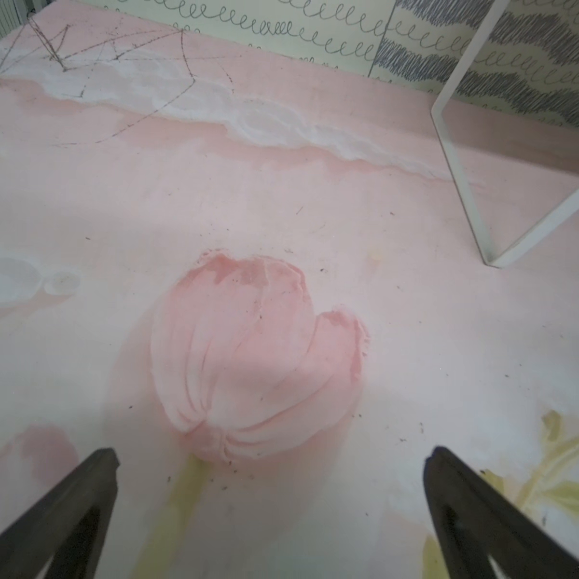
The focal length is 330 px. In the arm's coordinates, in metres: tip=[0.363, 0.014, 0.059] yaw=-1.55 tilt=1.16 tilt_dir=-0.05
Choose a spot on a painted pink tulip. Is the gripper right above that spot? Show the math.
Painted pink tulip: at (245, 361)
Where the gripper would land: (256, 491)
Offset right in the picture ≈ -0.007 m
Offset up in the picture ≈ 0.050 m
Picture right, in the arm's axes = (cos(yaw), sin(yaw)) = (cos(-1.55), sin(-1.55)) = (0.021, -1.000)
Picture up, in the arm's axes = (-sin(yaw), cos(yaw)) = (1.000, 0.021)
Move = offset right × picture right + offset up × picture up = -0.007 × (0.021, -1.000) + 0.050 × (1.000, 0.021) = (0.050, 0.008) m
New position = tip + move = (0.363, 0.014) + (0.050, 0.008) = (0.413, 0.022) m
Length of the move = √(0.050² + 0.008²) = 0.051 m
Lined up (within 0.02 m)? 0.051 ≥ 0.02, so no
